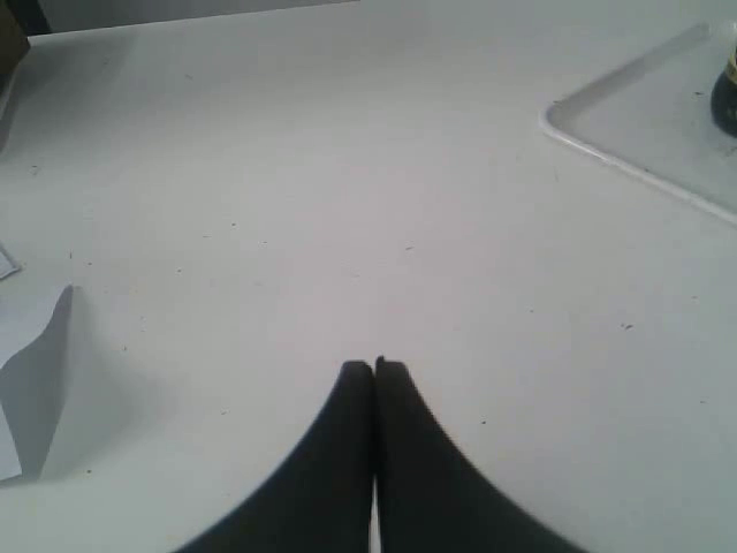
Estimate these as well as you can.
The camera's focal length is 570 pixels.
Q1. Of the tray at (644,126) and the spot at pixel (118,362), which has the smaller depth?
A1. spot at pixel (118,362)

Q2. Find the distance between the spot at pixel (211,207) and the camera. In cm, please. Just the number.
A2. 38.6

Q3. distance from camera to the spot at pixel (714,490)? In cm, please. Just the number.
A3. 22.5

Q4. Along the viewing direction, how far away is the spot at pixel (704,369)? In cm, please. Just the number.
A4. 26.5

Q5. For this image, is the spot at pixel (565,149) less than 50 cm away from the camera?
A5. Yes

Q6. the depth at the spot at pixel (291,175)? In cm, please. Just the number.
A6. 40.8

